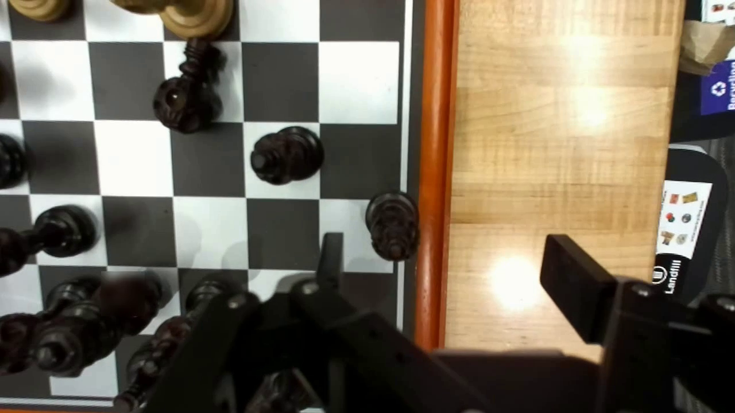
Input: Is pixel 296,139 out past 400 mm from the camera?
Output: no
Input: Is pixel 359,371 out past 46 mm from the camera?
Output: yes
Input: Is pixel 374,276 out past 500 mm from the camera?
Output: no
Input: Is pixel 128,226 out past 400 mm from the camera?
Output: no
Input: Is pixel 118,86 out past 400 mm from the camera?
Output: no
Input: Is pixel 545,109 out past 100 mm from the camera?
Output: yes
